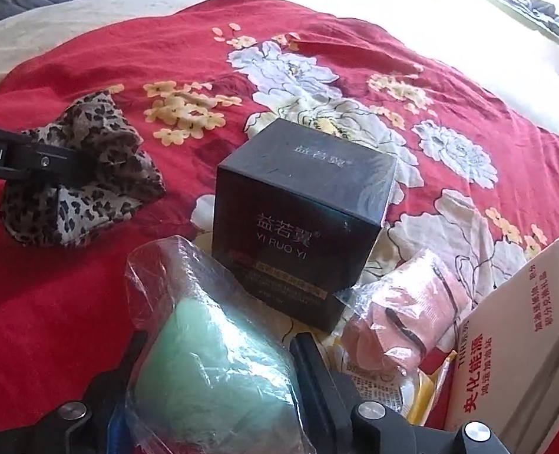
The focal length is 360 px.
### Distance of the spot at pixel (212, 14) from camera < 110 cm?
Yes

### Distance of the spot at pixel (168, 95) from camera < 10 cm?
No

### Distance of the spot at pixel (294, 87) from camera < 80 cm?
Yes

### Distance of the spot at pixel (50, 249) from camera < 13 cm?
No

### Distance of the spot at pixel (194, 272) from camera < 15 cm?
Yes

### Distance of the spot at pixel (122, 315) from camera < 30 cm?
Yes

